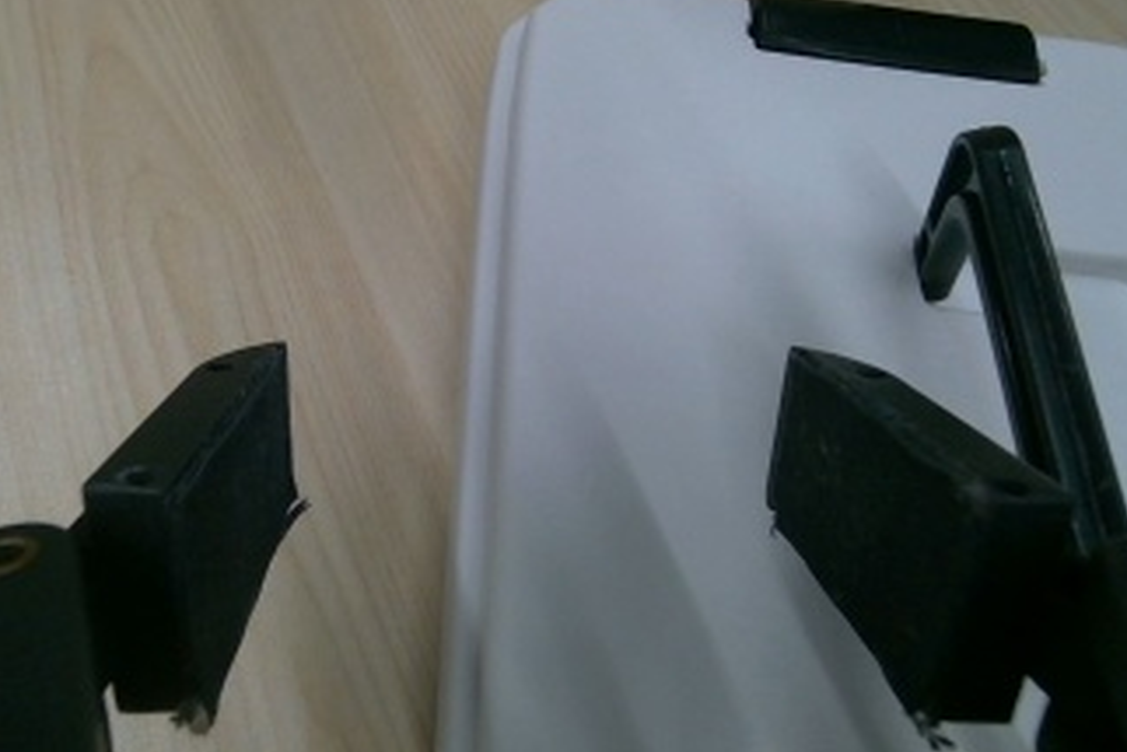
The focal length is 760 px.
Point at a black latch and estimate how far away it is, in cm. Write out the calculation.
Position in the image: (890, 33)
Edges: (751, 19), (1039, 57)
Apparent span = √((1039 − 751)² + (57 − 19)²) = 290 px
True span ≈ 6.8 cm
Distance from the camera = focal length × true span / apparent span = 760 × 6.8 / 290 = 17.8 cm
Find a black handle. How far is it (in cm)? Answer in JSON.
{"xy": [1023, 299], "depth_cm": 10.5}
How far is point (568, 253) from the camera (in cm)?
14.5
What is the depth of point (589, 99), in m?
0.159
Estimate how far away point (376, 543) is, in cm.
14.8
